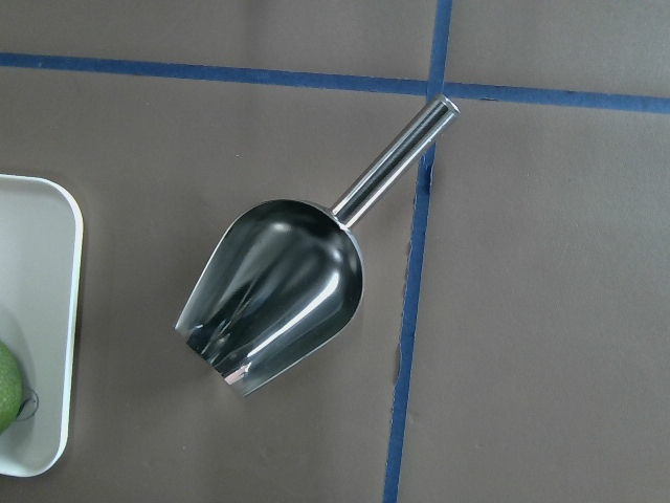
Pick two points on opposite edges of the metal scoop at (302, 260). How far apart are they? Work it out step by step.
Real size ≈ 23.4 cm
Edges: (204, 359), (456, 107)
Size in the image = √((456 − 204)² + (359 − 107)²) = 356 px
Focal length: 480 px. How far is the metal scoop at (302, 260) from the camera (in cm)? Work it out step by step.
Distance from the camera = focal length × real size / size in the image = 480 × 23.4 / 356 = 31.6 cm
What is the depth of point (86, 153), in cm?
35.7
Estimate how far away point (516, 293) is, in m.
0.333
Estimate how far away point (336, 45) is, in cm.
33.5
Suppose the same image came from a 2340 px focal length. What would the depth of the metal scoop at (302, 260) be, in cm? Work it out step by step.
Distance from the camera = focal length × real size / size in the image = 2340 × 23.4 / 356 = 153.8 cm
